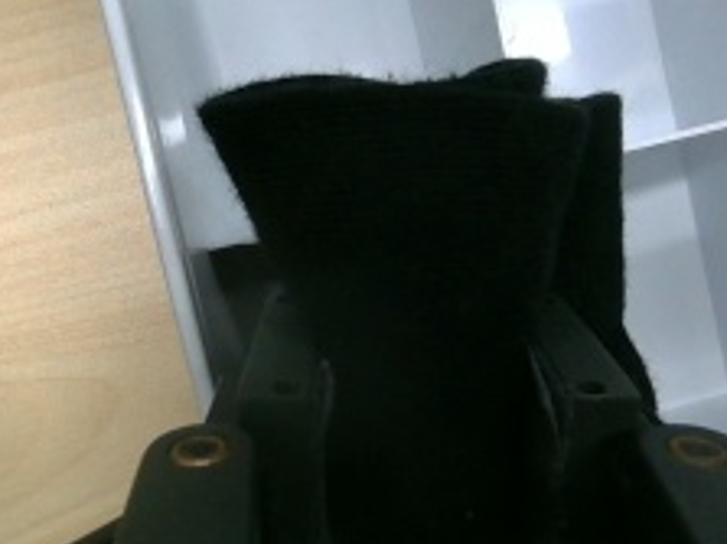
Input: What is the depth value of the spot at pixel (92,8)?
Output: Depth: 167 mm.
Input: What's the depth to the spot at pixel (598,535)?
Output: Somewhere near 78 mm.
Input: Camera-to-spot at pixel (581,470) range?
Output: The depth is 76 mm.
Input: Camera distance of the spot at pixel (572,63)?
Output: It's roughly 182 mm from the lens.
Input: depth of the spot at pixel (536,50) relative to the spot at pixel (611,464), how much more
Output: Around 106 mm deeper.
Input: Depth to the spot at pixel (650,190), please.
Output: I'd estimate 185 mm.
